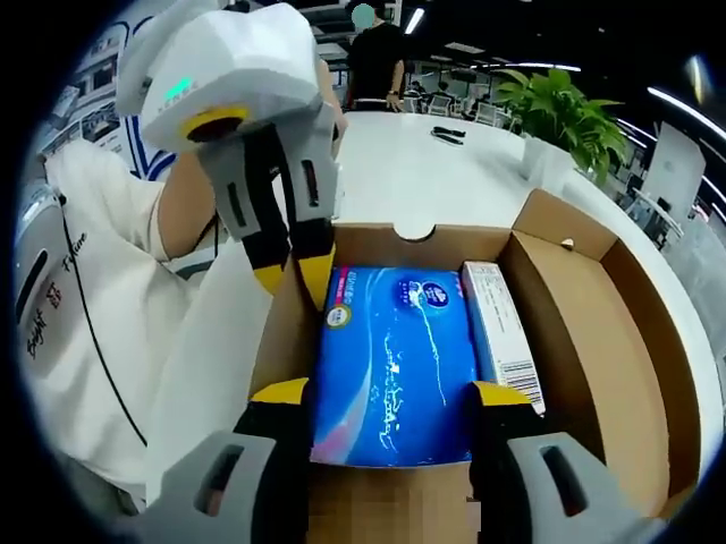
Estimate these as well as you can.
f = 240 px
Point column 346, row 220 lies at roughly 33 centimeters from the camera.
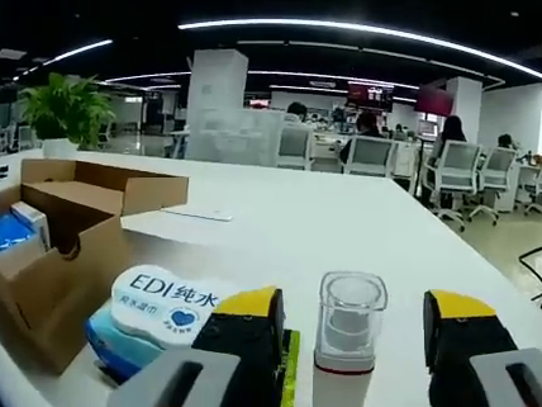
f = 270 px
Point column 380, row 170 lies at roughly 246 centimeters from the camera.
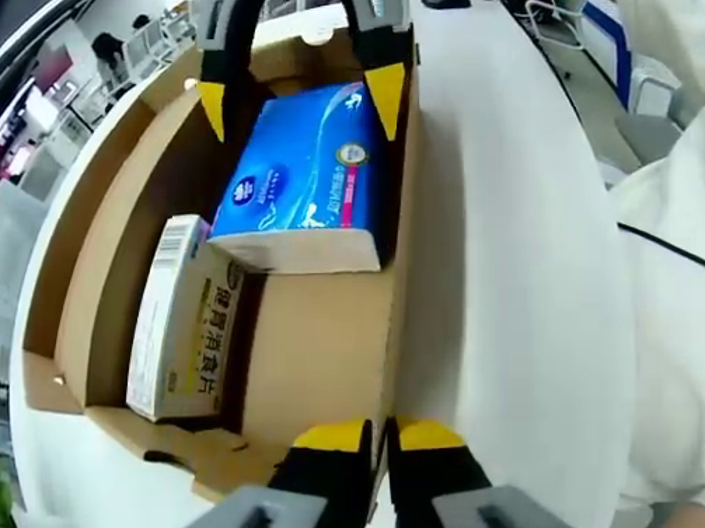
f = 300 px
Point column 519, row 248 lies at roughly 18 centimeters from the camera.
